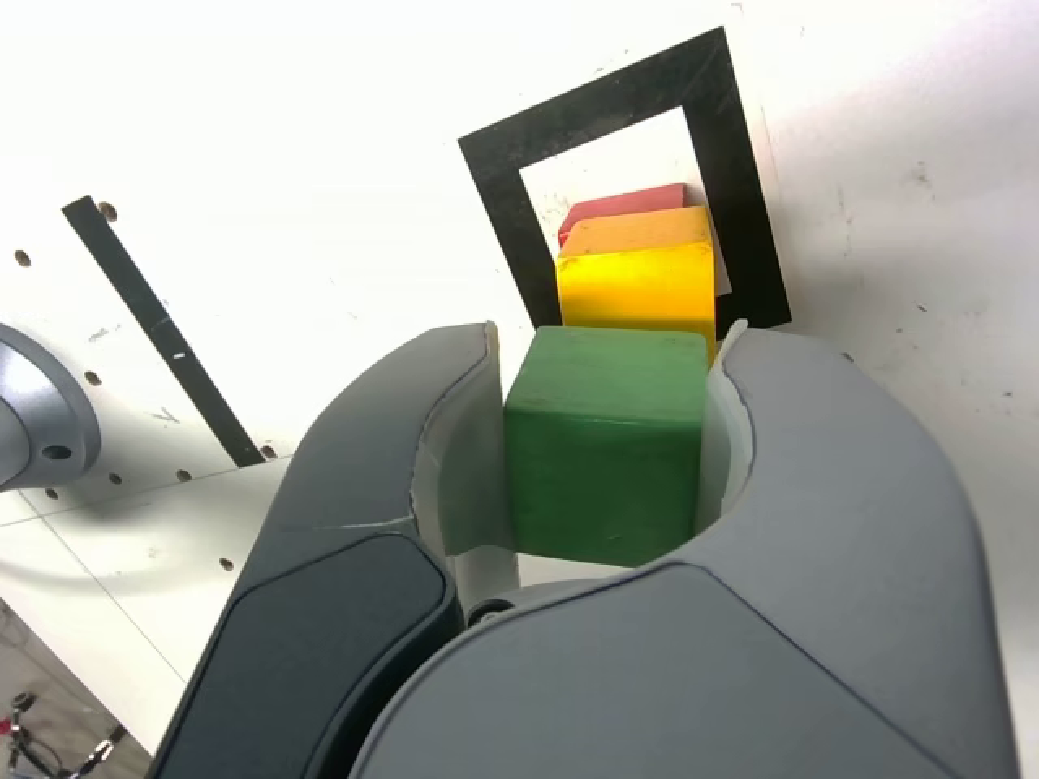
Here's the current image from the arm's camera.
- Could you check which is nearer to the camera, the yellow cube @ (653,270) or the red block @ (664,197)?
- The yellow cube.
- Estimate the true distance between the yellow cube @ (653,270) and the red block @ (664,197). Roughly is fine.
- About 7 cm.
